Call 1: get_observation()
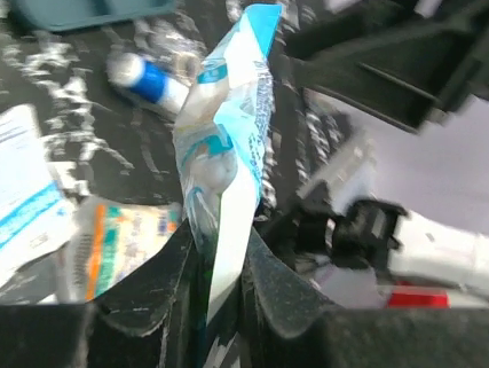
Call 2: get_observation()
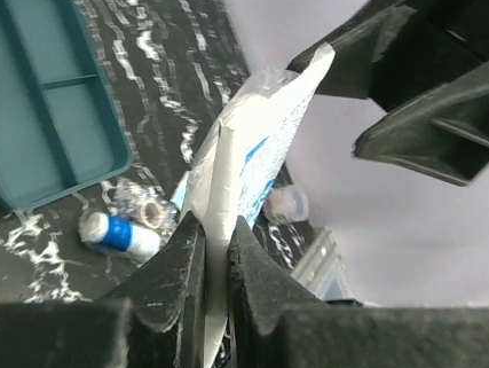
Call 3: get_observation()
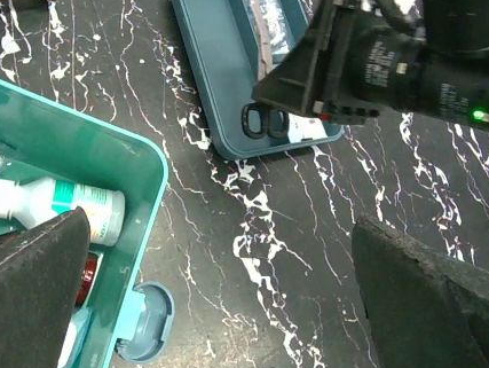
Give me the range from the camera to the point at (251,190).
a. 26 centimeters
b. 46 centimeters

b. 46 centimeters

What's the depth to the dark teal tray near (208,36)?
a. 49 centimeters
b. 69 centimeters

a. 49 centimeters

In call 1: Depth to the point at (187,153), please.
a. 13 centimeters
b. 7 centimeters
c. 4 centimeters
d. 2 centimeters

a. 13 centimeters

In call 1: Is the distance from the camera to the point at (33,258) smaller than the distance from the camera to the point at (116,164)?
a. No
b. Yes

b. Yes

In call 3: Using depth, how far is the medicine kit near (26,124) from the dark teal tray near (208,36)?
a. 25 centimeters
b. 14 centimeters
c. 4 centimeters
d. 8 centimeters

a. 25 centimeters

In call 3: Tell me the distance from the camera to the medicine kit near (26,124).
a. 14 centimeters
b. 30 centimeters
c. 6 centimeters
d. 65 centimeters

b. 30 centimeters

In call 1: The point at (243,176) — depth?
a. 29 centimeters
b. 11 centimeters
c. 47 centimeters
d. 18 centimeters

b. 11 centimeters

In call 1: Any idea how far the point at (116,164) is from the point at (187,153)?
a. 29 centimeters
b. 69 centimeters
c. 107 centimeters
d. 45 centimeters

a. 29 centimeters

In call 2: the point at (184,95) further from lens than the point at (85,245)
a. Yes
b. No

a. Yes

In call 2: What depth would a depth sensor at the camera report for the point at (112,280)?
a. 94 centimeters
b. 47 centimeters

b. 47 centimeters

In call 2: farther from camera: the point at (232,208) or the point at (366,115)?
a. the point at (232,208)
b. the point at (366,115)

b. the point at (366,115)

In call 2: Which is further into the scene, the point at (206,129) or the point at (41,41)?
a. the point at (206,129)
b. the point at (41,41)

a. the point at (206,129)

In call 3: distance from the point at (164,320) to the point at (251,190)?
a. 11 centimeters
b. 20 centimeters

b. 20 centimeters

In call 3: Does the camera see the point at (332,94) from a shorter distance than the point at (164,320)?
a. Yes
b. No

b. No

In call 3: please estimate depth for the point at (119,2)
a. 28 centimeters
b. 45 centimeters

b. 45 centimeters

